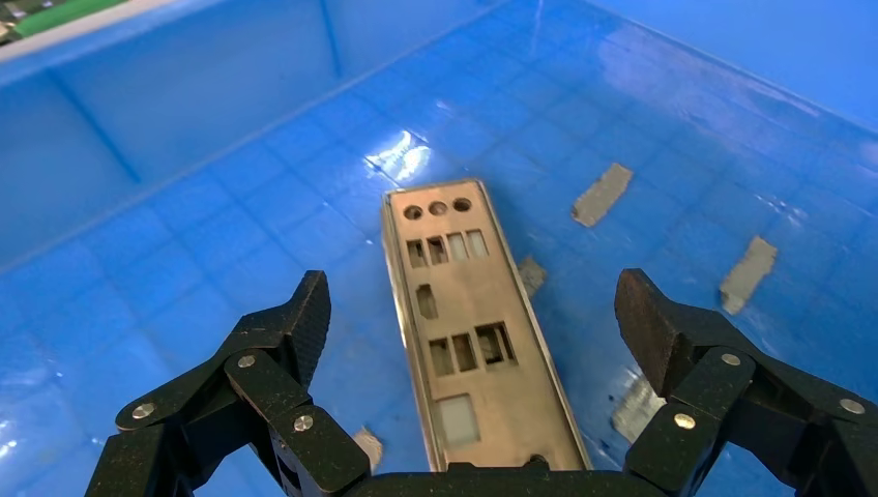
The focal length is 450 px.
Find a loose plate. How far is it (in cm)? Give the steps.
Position in the image: (470, 331)
Edges: (405, 348), (535, 320)
Apparent size = sqrt((535 - 405)^2 + (348 - 320)^2) = 133 px
Physical size ≈ 4.7 cm
Distance = focal length * physical size / apparent size = 450 * 4.7 / 133 = 15.9 cm
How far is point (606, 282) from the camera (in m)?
0.190
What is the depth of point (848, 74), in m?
0.244
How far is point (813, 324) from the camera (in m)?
0.180
